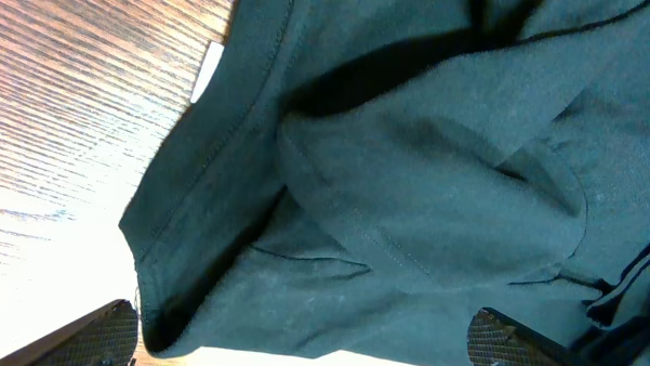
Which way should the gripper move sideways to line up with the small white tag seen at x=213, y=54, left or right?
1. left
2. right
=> 1
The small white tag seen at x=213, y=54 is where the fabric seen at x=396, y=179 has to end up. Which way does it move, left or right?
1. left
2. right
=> 1
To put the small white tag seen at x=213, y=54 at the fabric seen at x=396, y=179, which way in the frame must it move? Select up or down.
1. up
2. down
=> 2
